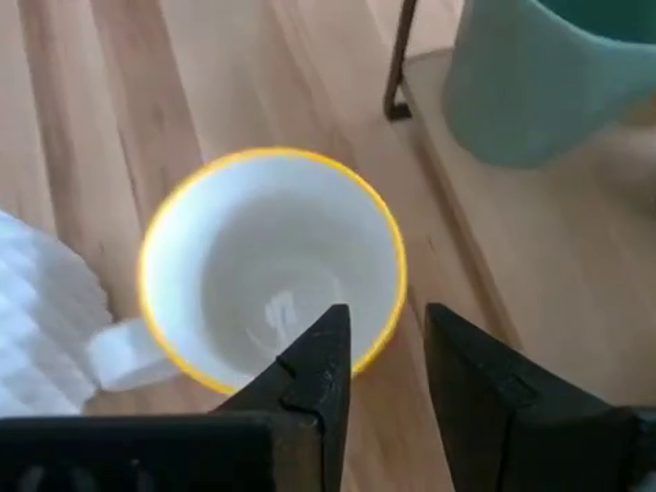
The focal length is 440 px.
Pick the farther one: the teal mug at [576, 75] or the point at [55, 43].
The point at [55, 43].
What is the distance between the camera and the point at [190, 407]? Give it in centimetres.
23.0 centimetres.
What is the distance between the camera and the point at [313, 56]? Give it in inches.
11.5 inches.
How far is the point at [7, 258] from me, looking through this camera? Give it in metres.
0.163 metres.
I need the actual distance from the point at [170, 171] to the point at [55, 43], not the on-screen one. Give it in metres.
0.121 metres.
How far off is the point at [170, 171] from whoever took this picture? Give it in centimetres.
26.8 centimetres.
